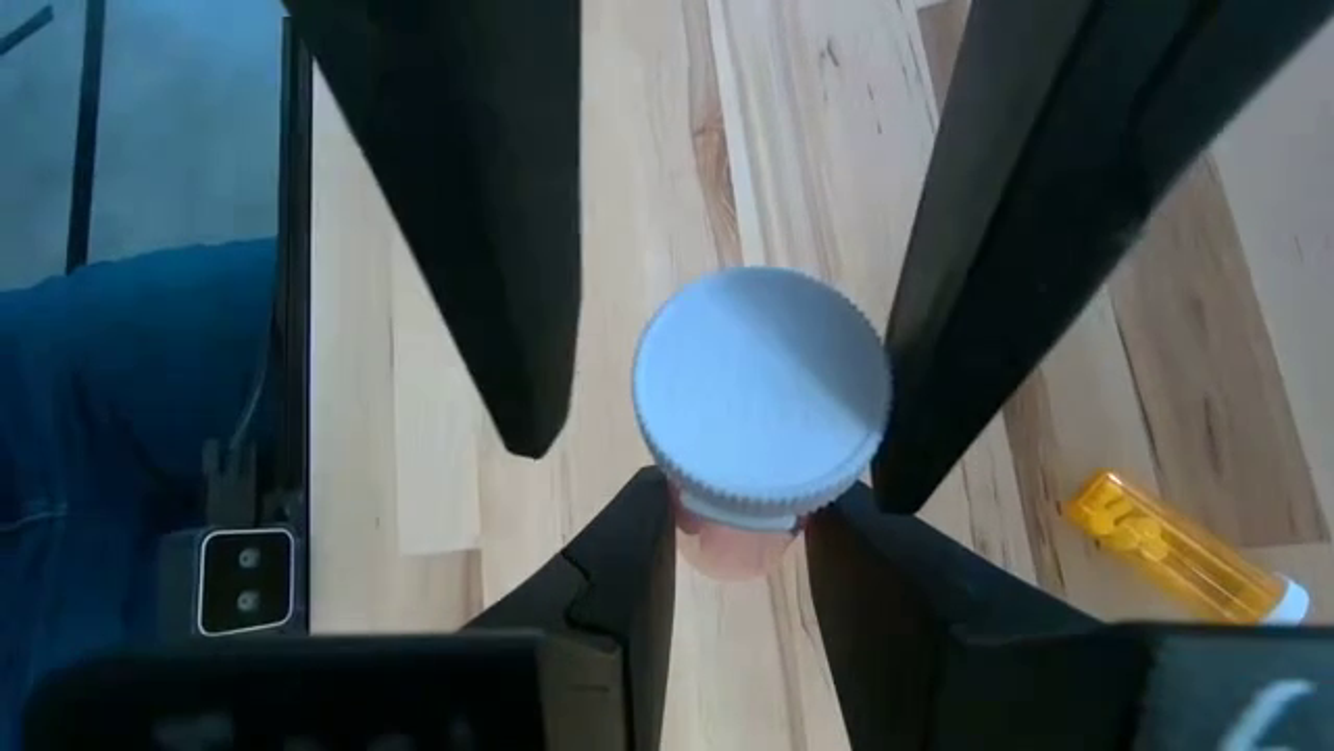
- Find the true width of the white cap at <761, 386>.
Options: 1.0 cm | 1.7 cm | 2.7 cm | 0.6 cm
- 2.7 cm
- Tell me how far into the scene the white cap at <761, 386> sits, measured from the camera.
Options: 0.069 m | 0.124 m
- 0.069 m
